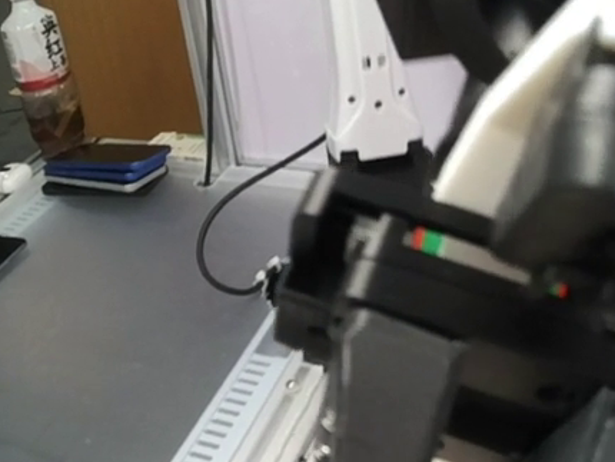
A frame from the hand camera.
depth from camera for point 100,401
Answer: Maybe 0.528 m.
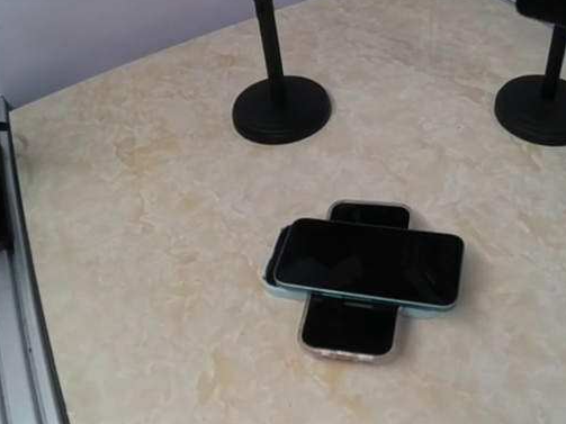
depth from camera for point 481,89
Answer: Maybe 0.639 m.
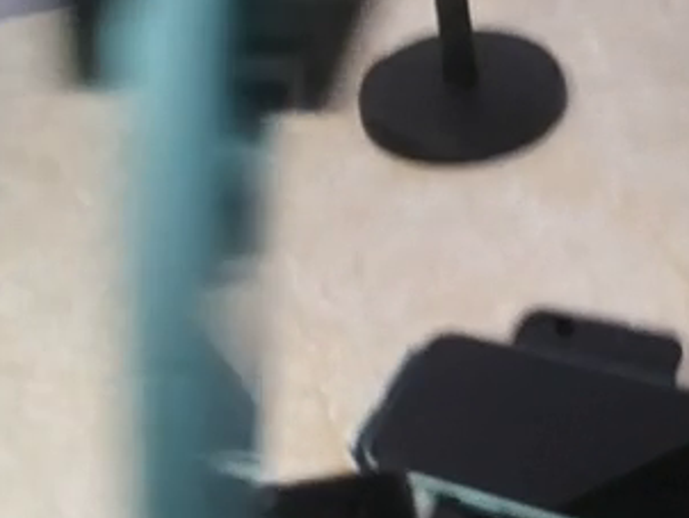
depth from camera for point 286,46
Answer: Maybe 0.089 m.
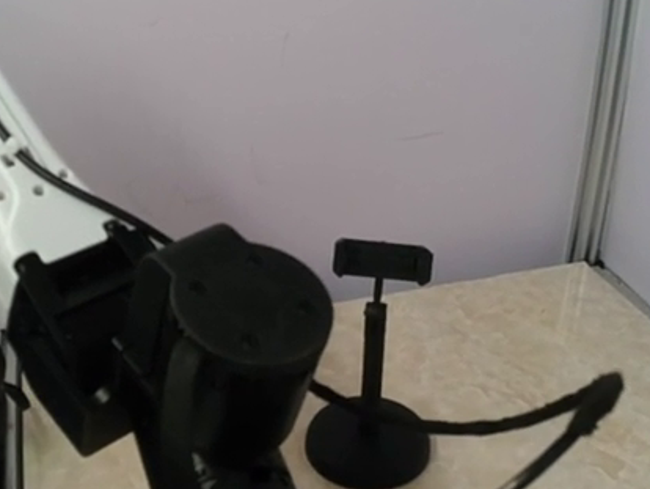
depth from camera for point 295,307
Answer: Maybe 0.273 m.
